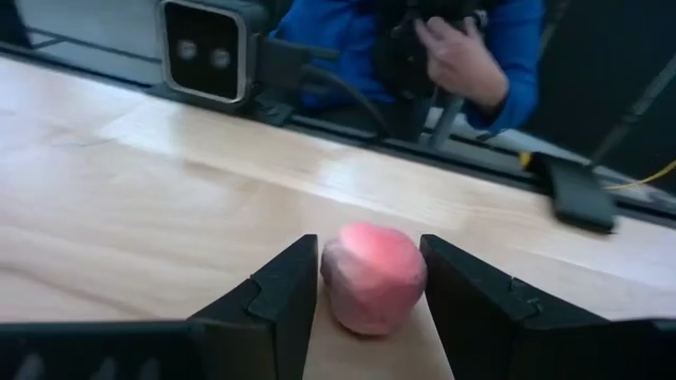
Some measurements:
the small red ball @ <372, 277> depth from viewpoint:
8.9 centimeters
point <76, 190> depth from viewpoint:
12.7 centimeters
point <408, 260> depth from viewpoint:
9.3 centimeters
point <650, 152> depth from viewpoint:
171.9 centimeters
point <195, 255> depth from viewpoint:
11.2 centimeters
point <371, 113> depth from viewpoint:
18.6 centimeters
